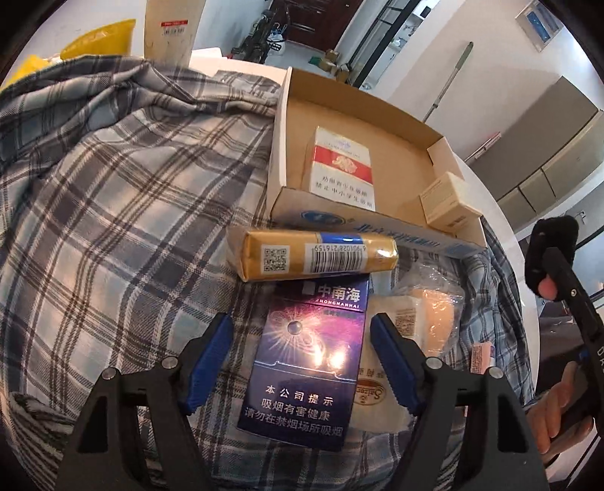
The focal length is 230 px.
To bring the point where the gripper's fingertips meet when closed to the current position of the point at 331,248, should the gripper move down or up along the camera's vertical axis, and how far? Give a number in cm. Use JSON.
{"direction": "up", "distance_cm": 3.8}

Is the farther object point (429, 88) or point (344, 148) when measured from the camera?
point (429, 88)

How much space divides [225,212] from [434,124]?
1.658 meters

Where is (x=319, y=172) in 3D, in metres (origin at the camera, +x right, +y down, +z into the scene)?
(0.012, -0.060, 0.161)

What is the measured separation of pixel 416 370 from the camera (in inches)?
2.68

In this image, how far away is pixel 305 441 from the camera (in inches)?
3.04

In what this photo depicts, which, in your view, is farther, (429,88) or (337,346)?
(429,88)

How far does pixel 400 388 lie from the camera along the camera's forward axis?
0.071 m

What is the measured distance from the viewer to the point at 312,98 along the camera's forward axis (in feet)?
0.753

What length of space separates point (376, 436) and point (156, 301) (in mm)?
166

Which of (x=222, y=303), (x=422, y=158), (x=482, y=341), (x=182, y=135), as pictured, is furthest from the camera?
(x=422, y=158)

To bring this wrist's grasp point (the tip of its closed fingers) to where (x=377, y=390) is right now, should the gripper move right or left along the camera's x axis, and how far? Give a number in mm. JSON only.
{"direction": "right", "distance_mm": 38}

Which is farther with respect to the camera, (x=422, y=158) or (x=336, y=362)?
(x=422, y=158)

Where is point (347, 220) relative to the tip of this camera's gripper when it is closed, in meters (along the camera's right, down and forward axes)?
(0.031, -0.058, 0.023)

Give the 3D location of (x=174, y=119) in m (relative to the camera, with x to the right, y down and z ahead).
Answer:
(-0.119, -0.126, 0.165)

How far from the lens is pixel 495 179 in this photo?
1206 millimetres

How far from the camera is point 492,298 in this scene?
224mm

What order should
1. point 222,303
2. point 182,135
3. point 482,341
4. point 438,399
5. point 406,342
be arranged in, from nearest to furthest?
point 438,399 < point 406,342 < point 222,303 < point 182,135 < point 482,341

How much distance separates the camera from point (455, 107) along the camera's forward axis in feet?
3.410

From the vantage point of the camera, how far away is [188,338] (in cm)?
10.1

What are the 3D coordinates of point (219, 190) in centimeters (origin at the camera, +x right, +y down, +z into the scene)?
(-5.9, -4.6, 15.5)

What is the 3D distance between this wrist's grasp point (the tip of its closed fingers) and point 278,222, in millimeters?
64

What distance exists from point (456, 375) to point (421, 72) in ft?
5.031

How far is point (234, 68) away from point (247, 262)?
329 millimetres

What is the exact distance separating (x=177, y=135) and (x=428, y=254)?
25.9cm

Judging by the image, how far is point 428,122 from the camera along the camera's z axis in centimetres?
120.2

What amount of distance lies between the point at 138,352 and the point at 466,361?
262 millimetres
